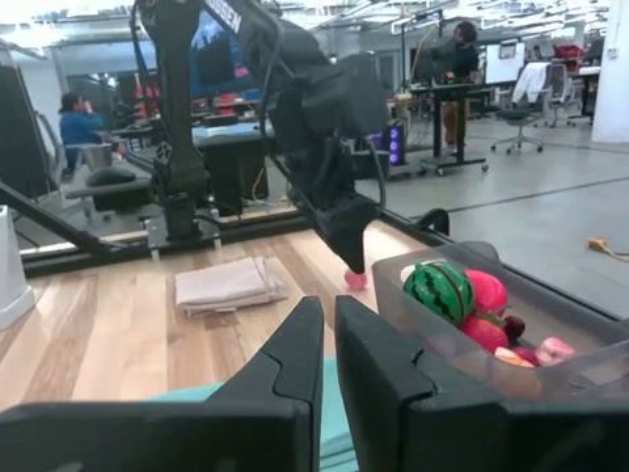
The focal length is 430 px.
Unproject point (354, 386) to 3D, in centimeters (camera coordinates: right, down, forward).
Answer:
(0.8, 2.9, 8.2)

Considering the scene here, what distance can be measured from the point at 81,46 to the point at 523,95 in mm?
4456

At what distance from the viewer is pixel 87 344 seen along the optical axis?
0.463 m

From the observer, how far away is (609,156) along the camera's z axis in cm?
459.9

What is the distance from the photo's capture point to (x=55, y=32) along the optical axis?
3.749m

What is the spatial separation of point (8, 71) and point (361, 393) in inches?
185.23

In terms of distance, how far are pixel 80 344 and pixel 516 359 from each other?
44.4 centimetres

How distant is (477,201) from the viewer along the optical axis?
3.525m

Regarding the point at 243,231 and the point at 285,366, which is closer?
the point at 285,366

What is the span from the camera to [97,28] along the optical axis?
3.862 meters

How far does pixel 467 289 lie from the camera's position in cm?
37.1

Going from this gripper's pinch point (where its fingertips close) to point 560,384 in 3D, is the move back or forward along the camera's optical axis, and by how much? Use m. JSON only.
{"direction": "forward", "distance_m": 0.158}

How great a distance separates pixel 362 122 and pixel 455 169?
4457mm

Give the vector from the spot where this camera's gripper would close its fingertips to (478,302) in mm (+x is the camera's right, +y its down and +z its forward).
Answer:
(141, 39, 274)

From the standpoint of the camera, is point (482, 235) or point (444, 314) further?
point (482, 235)

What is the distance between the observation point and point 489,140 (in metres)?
5.407

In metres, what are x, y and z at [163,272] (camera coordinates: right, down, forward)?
(-0.237, 0.056, 0.647)

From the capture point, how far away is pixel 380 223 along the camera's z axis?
79.8cm

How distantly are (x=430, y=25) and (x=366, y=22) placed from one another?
677 mm

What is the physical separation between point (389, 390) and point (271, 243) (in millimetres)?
681

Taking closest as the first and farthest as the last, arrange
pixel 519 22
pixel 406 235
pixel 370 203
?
pixel 370 203 → pixel 406 235 → pixel 519 22

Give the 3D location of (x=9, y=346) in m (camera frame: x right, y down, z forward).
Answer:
(-0.353, 0.128, 0.464)

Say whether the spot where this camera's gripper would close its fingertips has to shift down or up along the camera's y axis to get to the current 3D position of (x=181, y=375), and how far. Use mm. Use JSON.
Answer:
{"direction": "down", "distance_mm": 116}

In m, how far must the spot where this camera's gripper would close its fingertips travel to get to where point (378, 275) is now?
0.309

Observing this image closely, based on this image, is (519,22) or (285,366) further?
(519,22)

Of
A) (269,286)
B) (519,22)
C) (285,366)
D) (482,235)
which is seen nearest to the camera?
(285,366)

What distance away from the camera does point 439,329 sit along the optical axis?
1.072 feet
